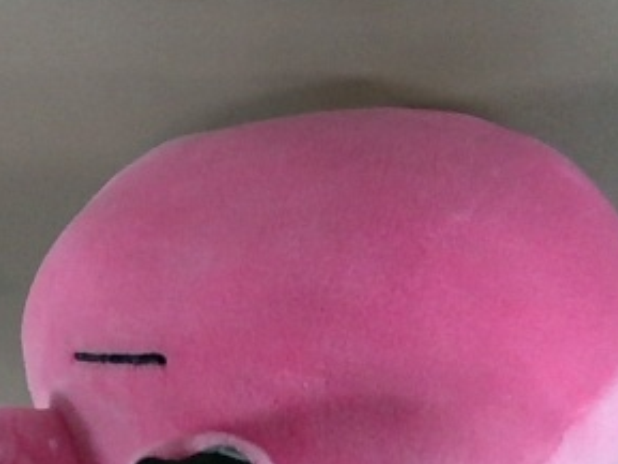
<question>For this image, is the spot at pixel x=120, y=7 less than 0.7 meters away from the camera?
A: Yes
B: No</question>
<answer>A: Yes</answer>
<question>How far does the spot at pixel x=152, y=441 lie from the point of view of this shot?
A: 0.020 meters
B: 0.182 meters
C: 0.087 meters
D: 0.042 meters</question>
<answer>B: 0.182 meters</answer>
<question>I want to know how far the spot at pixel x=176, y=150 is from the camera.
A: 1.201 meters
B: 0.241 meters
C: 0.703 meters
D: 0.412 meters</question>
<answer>B: 0.241 meters</answer>
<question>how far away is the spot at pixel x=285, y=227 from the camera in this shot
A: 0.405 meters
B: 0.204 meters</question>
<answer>B: 0.204 meters</answer>
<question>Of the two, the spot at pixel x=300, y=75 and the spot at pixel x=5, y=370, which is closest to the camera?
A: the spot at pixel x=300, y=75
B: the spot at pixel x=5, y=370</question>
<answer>A: the spot at pixel x=300, y=75</answer>
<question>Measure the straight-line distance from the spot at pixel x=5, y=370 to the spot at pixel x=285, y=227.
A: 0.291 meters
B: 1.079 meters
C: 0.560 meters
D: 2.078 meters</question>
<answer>A: 0.291 meters</answer>
